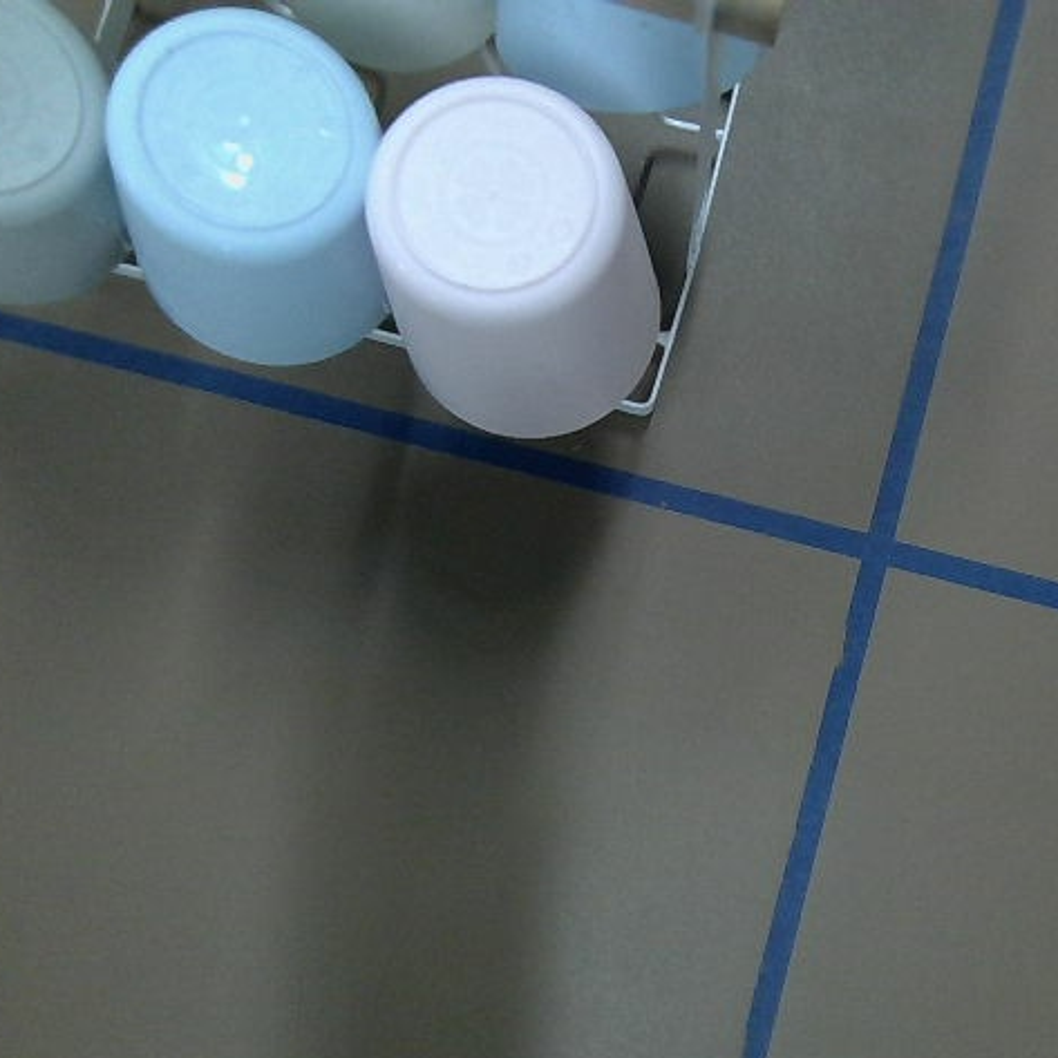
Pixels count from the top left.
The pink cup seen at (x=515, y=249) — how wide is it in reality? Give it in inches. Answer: 2.3 in.
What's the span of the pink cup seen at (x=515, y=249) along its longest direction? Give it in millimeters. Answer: 97 mm.
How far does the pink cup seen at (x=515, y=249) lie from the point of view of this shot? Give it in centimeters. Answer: 22.6 cm.
